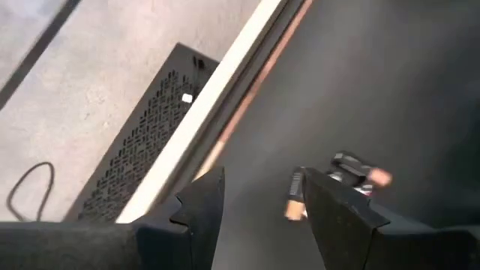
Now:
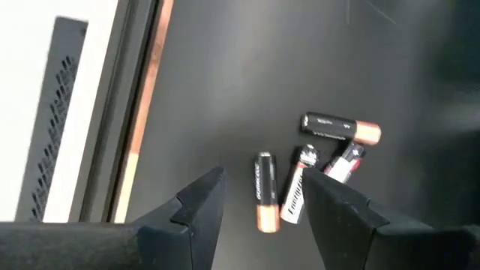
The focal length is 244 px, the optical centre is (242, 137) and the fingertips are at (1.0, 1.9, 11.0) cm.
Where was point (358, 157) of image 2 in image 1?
[371, 189]
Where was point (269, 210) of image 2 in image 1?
[297, 204]
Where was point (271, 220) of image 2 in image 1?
[297, 212]
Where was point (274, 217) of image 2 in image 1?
[301, 209]
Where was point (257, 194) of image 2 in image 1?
[292, 192]
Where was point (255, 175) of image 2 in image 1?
[292, 181]
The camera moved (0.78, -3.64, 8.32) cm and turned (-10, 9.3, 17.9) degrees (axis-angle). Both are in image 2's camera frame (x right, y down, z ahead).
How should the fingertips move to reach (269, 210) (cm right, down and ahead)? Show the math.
In image 1: (297, 204)
Lens distortion: small
Corrected for the turn = (297, 204) rotated by (10, -9.3, -17.9) degrees = (267, 146)
Parallax in y = 146 − 210 = -64 px
Pixels from centre = 146 − 137 = 9 px
Depth = (focal length × move down − pixels from centre × move ahead) ÷ parallax = (244 × (-3.64) − 9 × 8.32) ÷ (-64) = (-888.16 − 74.88) ÷ (-64) = -963.04 ÷ (-64) = 15.0 cm
Right of the camera = (x − centre x) × depth ÷ focal length = (269 − 242) × 15.0 ÷ 244 = 1.7 cm
Down from the camera = (y − centre y) × depth ÷ focal length = (210 − 137) × 15.0 ÷ 244 = 4.5 cm
From the fingertips = (right, down, depth) − fingertips = (1.7, 4.5, 15.0) − (1.0, 1.9, 11.0) = (0.7, 2.6, 4.0) cm
Between the fingers? no
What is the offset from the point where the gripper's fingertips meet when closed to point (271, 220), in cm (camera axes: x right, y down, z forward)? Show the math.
In image 1: (297, 212)
Lens distortion: small
Corrected for the turn = (297, 212) rotated by (10, -9.3, -17.9) degrees = (269, 153)
Parallax in y = 153 − 220 = -67 px
Pixels from centre = 153 − 137 = 16 px
Depth = (focal length × move down − pixels from centre × move ahead) ÷ parallax = (244 × (-3.64) − 16 × 8.32) ÷ (-67) = (-888.16 − 133.12) ÷ (-67) = -1021.28 ÷ (-67) = 15.2 cm
Right of the camera = (x − centre x) × depth ÷ focal length = (271 − 242) × 15.2 ÷ 244 = 1.8 cm
Down from the camera = (y − centre y) × depth ÷ focal length = (220 − 137) × 15.2 ÷ 244 = 5.2 cm
From the fingertips = (right, down, depth) − fingertips = (1.8, 5.2, 15.2) − (1.0, 1.9, 11.0) = (0.8, 3.3, 4.2) cm
Between the fingers? no
